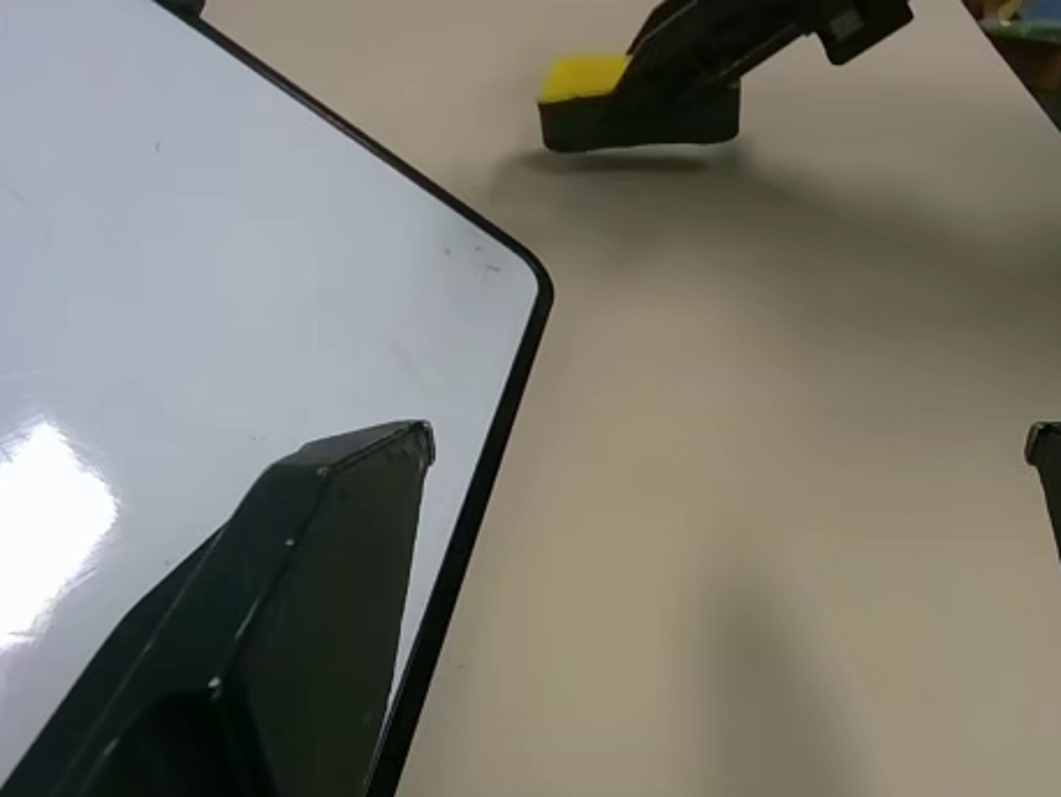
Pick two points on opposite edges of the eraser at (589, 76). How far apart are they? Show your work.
True span ≈ 2.8 cm
Opposite edges: (543, 81), (622, 74)
Apparent span = sqrt((622 - 543)^2 + (81 - 74)^2) = 79 px
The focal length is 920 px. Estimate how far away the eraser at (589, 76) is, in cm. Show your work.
Depth = focal length * true span / apparent span = 920 * 2.8 / 79 = 32.6 cm
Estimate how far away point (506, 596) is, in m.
0.168
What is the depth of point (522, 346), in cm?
21.3
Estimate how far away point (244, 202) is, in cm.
17.3
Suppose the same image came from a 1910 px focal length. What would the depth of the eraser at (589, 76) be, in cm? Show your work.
Depth = focal length * true span / apparent span = 1910 * 2.8 / 79 = 67.7 cm
